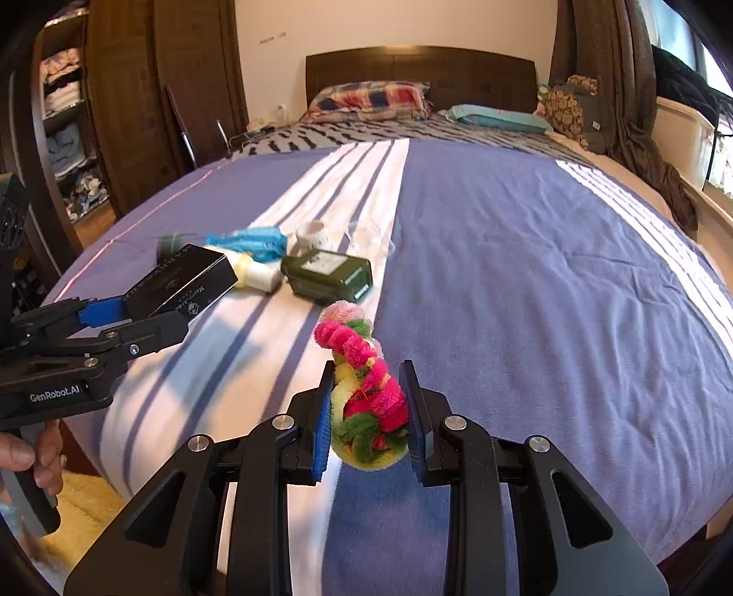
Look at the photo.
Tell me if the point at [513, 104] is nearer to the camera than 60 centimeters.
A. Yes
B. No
B. No
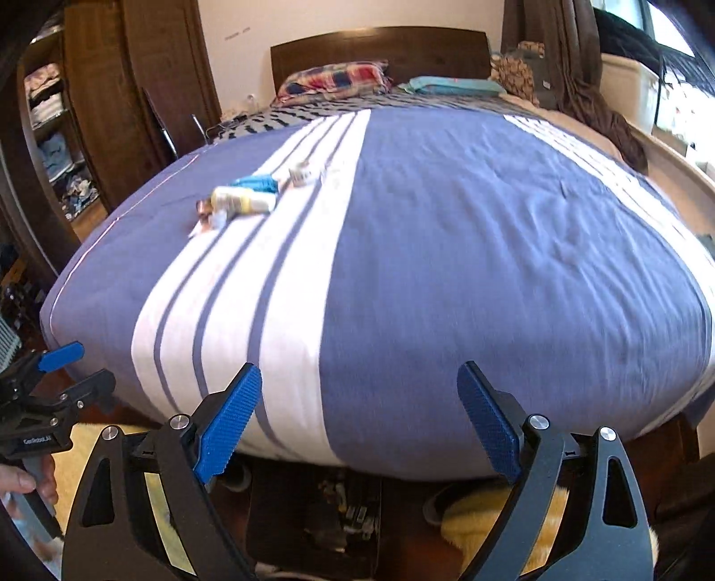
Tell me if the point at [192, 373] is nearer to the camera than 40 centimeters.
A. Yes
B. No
A. Yes
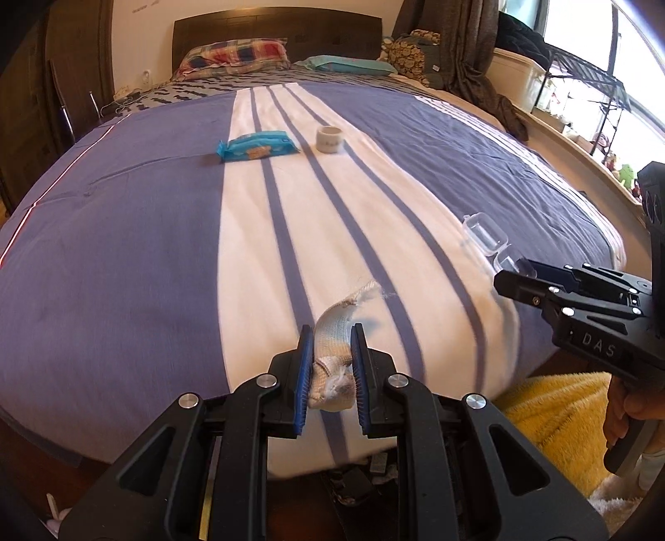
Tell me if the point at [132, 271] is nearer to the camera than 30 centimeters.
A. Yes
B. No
A. Yes
